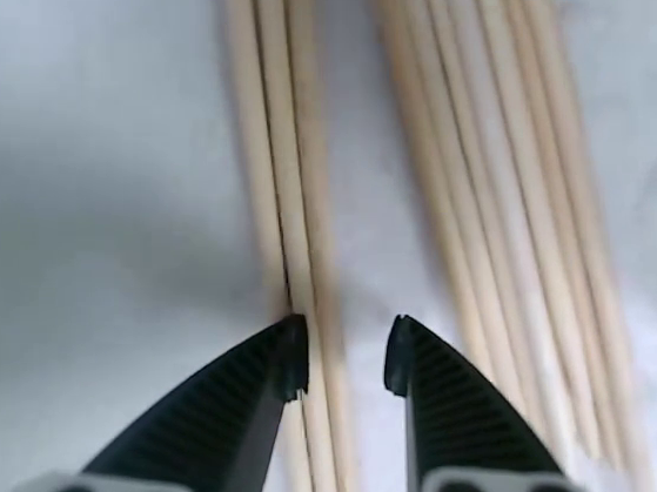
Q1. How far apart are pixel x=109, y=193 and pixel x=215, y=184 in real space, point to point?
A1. 2.6 cm

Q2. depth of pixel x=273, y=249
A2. 13.9 cm

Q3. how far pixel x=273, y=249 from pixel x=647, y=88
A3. 10.6 cm

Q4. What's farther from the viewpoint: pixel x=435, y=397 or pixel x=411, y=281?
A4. pixel x=411, y=281

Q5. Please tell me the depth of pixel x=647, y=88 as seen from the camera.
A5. 13.9 cm

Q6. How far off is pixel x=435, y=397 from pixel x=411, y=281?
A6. 4.8 cm

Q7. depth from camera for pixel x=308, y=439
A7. 14.6 cm

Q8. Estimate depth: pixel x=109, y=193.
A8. 13.3 cm

